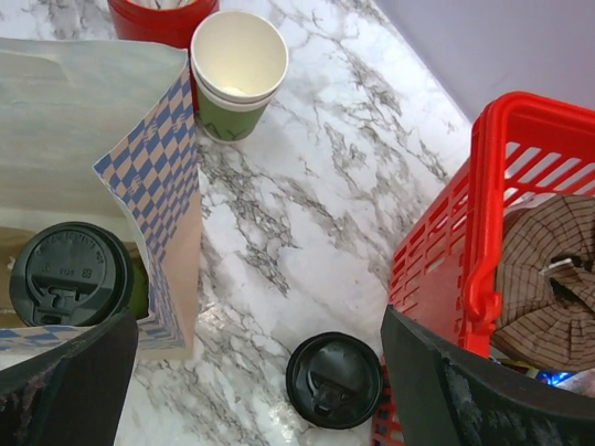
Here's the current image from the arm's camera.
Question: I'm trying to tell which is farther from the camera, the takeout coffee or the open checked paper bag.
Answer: the takeout coffee

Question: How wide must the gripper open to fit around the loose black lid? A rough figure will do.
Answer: 9 cm

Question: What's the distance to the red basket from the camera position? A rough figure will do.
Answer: 32 cm

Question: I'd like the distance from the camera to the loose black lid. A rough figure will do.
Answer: 43 cm

